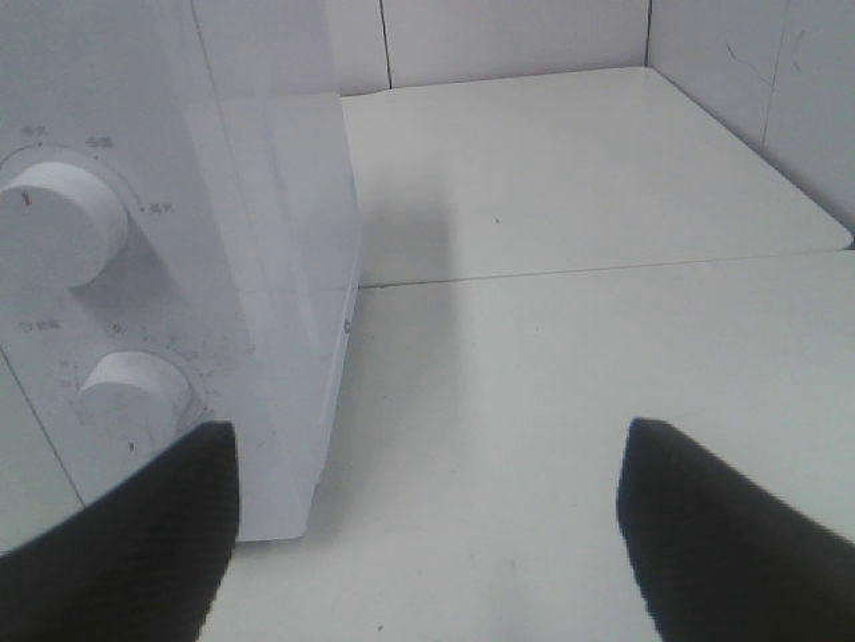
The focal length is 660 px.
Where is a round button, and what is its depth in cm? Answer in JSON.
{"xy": [63, 220], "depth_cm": 20.1}
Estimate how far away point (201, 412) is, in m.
0.26
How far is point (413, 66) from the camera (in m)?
1.00
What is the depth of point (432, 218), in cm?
62.8
